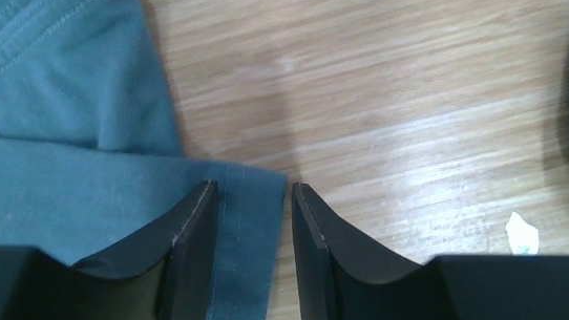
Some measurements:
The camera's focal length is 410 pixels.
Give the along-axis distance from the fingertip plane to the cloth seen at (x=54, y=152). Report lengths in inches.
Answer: about 0.4in
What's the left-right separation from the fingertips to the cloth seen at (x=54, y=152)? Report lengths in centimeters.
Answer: 7.2cm to the left
